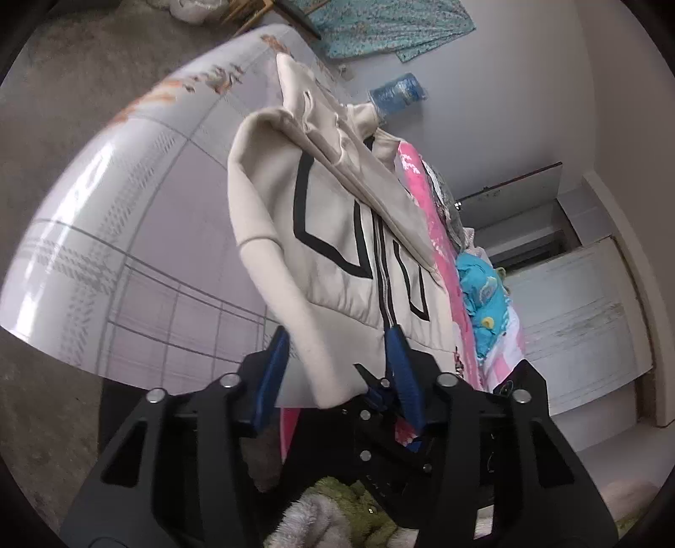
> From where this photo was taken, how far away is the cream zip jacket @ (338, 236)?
27.0 centimetres, roughly.
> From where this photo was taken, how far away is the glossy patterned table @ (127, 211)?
10.1 centimetres, roughly.
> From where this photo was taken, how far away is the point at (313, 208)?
25.1 centimetres, roughly.
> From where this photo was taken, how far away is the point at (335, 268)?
24.2 centimetres, roughly.
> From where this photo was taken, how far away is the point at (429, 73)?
159.1 centimetres, roughly.
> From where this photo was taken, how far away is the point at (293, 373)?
16.8 centimetres, roughly.
